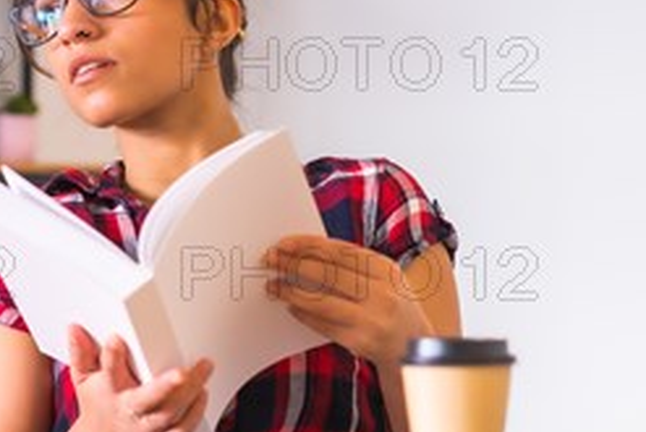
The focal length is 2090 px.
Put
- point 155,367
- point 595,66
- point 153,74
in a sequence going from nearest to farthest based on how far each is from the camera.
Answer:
1. point 155,367
2. point 153,74
3. point 595,66

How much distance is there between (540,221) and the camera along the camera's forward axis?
3796mm

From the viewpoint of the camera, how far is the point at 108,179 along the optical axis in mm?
2005

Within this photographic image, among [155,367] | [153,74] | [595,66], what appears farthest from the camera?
[595,66]

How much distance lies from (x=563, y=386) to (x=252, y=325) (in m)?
2.13

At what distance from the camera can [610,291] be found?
3.67 metres

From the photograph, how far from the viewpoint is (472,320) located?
400 cm

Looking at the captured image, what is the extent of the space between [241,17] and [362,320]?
19.1 inches

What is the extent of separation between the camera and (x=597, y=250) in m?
3.69

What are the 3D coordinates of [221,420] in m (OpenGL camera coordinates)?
(-0.09, -0.18, -1.86)

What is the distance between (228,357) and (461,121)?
91.3 inches

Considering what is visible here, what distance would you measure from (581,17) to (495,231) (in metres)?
0.45

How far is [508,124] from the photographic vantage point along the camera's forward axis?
3849 mm

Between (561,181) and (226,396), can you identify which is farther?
(561,181)

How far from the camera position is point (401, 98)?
407 cm

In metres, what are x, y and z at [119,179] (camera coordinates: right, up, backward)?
(-0.20, 0.04, -2.01)

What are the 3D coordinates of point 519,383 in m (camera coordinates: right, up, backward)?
(0.36, -0.31, -3.83)

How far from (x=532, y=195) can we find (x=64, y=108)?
4.23 feet

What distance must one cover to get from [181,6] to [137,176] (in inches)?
6.6

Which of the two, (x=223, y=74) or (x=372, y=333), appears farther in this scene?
(x=223, y=74)

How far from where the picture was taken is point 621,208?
3643mm

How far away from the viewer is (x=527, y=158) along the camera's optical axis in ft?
12.5
